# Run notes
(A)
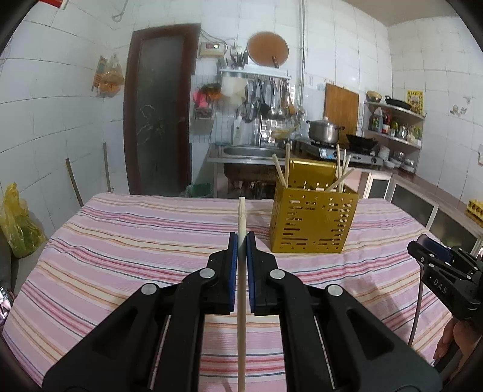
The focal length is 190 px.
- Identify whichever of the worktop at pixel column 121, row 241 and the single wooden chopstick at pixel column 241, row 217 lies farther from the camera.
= worktop
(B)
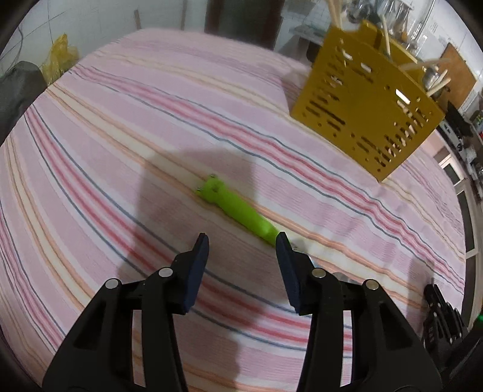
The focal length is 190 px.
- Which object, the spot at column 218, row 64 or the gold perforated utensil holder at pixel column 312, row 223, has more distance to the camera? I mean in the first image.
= spot at column 218, row 64
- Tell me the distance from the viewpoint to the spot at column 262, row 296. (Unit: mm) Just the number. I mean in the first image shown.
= 66
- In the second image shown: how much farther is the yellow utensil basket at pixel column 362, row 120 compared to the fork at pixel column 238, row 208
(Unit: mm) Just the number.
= 26
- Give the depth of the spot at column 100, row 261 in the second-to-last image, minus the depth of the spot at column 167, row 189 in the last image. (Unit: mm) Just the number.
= 100
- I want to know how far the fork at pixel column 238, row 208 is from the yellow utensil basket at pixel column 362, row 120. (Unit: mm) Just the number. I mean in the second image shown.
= 165
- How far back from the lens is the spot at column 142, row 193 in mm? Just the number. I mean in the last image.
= 136
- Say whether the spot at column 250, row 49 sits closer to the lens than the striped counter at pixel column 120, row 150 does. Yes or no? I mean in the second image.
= No
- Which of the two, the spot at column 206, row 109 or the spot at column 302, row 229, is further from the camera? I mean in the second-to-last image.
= spot at column 206, row 109
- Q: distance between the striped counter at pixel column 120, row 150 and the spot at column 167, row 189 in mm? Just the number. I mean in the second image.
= 69
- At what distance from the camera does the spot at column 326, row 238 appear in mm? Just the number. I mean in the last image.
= 144
